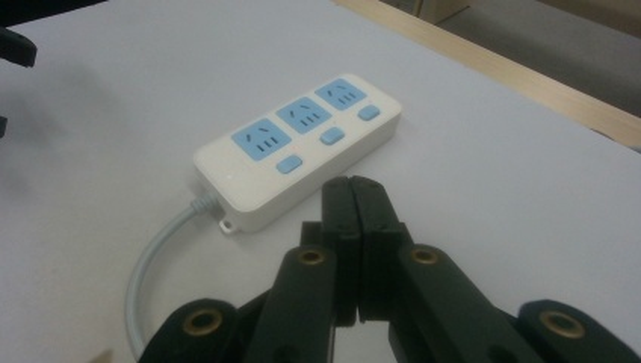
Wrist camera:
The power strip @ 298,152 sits 241 mm from the camera.
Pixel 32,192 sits 244 mm from the camera.
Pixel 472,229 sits 242 mm from the camera.
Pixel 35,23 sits 385 mm from the camera.
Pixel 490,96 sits 340 mm from the camera.
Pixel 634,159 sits 291 mm from the camera.
